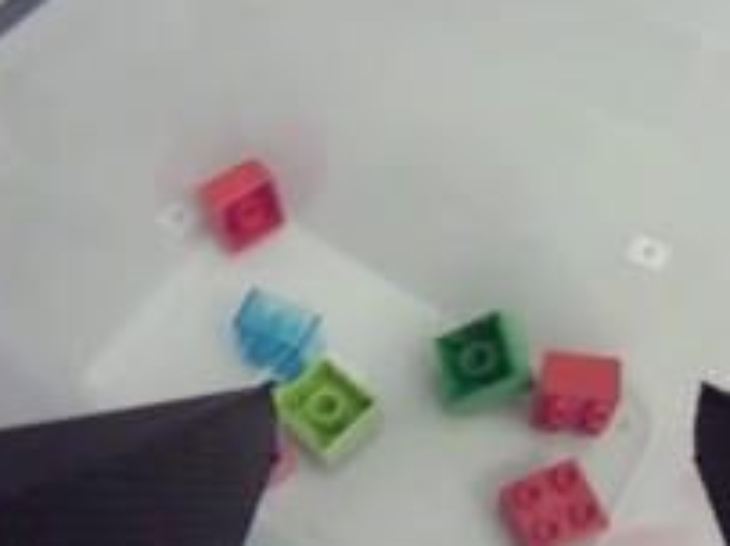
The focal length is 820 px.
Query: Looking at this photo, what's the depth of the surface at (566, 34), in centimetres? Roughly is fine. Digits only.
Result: 23
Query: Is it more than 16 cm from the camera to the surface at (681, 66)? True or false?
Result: true
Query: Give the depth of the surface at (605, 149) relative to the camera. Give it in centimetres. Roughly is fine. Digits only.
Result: 25
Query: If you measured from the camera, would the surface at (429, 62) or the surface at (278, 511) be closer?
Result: surface at (429, 62)
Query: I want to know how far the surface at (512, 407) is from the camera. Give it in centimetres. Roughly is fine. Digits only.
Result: 34
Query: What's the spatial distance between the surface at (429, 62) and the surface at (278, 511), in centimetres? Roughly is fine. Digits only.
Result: 19
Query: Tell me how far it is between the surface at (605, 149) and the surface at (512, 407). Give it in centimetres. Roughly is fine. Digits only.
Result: 13
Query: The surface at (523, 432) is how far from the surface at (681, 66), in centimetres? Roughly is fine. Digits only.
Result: 17
